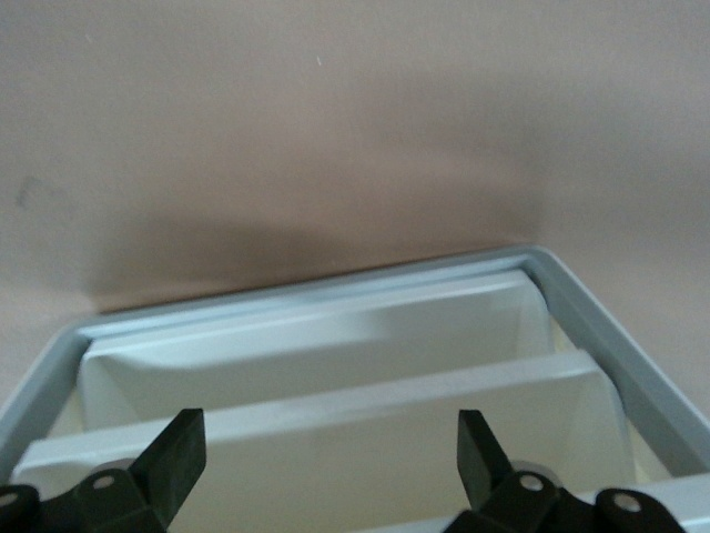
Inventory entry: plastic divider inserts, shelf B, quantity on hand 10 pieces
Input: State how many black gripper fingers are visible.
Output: There are two black gripper fingers visible.
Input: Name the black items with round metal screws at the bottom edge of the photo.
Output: Gripper fingers
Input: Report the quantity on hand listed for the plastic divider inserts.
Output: The quantity on hand is 10 pieces.
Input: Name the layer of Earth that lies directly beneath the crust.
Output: The mantle
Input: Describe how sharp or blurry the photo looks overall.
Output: The photo looks somewhat soft and grainy, without crisp detail.
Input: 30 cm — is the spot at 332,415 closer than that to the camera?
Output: Yes
